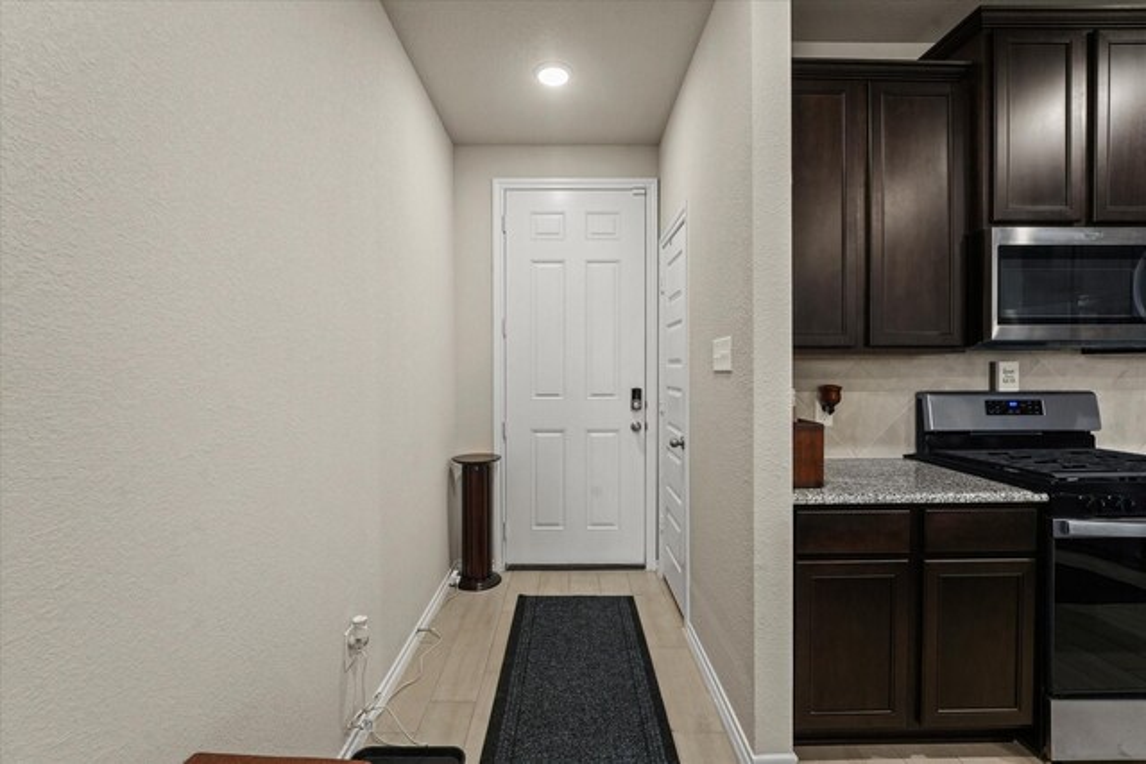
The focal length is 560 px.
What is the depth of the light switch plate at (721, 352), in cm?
207.4
